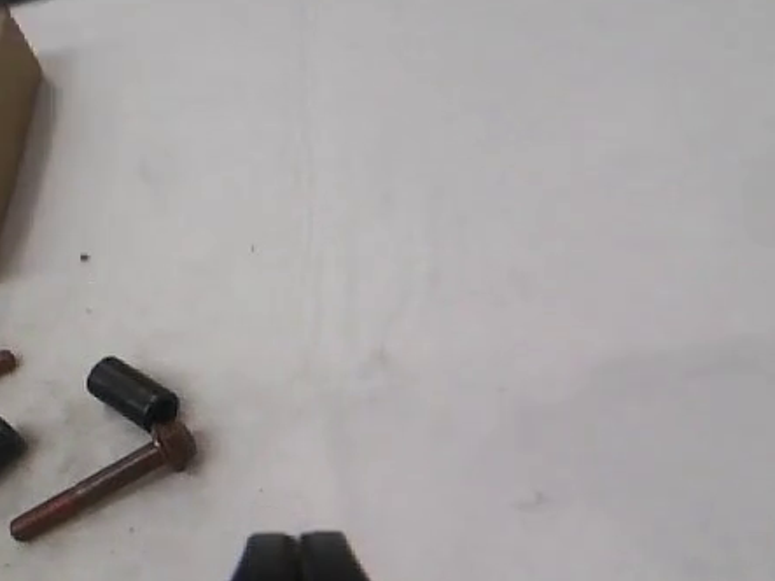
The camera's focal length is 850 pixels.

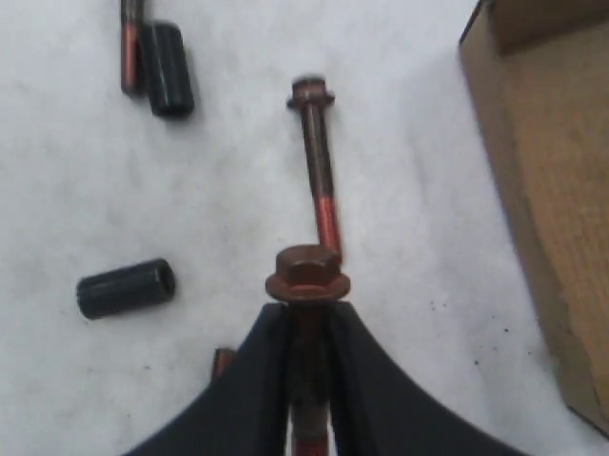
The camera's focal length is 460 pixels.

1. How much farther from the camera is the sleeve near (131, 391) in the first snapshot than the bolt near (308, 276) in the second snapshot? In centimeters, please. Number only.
22.2
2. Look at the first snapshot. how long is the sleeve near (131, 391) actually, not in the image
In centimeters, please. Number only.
3.8
